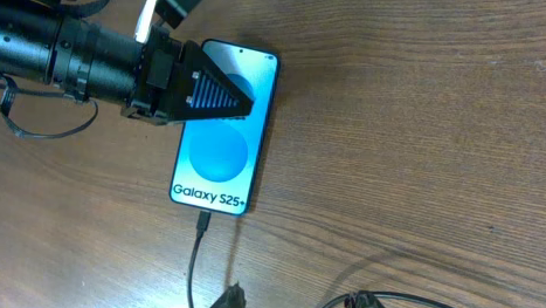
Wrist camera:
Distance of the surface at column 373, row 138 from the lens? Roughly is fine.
roughly 30 cm

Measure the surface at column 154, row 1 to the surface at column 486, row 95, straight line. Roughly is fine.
roughly 27 cm

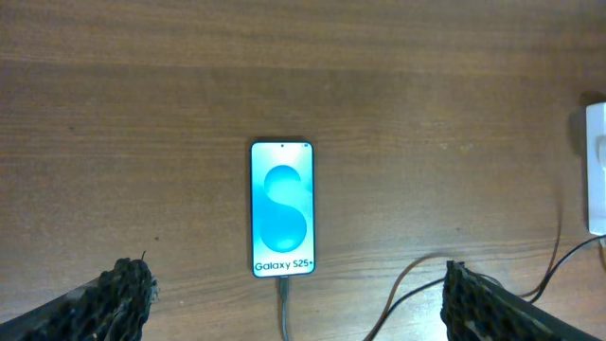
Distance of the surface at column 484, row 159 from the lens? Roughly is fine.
roughly 44 cm

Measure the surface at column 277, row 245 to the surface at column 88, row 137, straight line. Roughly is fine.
roughly 24 cm

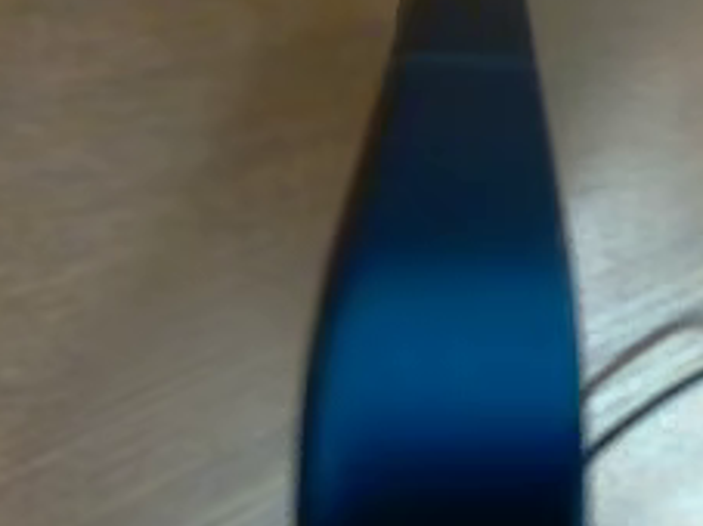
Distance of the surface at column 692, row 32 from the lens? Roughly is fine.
roughly 27 cm

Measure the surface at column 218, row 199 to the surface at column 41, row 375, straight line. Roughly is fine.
roughly 5 cm

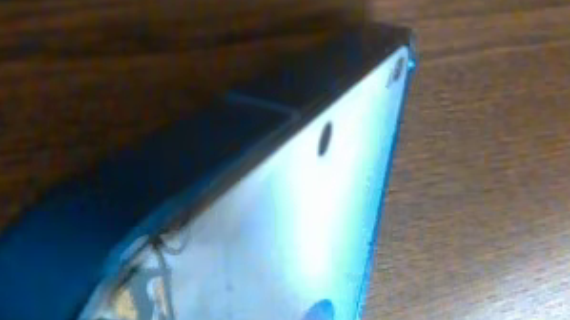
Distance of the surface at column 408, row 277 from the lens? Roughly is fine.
roughly 12 cm

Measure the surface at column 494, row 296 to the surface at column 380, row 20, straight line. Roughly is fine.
roughly 8 cm

